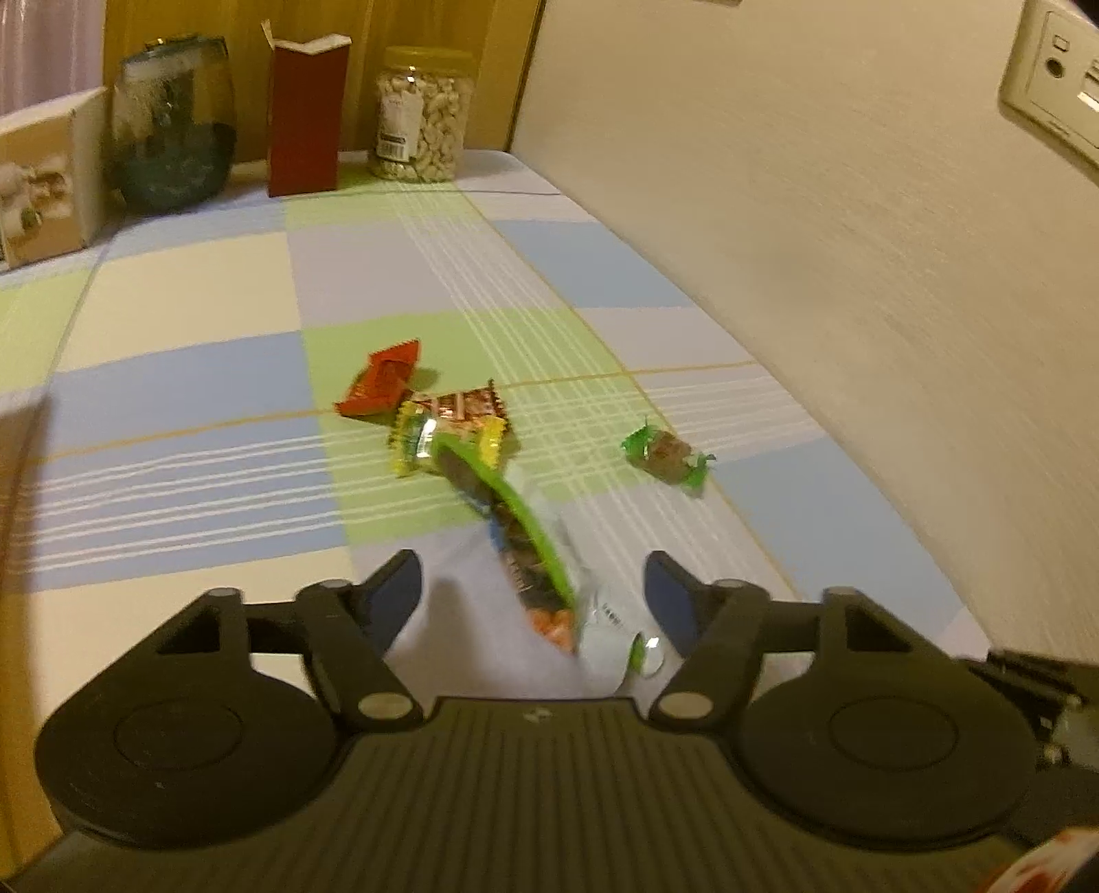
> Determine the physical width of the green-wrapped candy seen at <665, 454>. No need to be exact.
1 inch
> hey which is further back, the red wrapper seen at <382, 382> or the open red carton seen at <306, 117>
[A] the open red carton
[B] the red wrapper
A
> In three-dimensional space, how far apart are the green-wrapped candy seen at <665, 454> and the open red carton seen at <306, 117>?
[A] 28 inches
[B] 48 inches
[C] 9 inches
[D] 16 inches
D
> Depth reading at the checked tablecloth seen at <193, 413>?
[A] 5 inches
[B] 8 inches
B
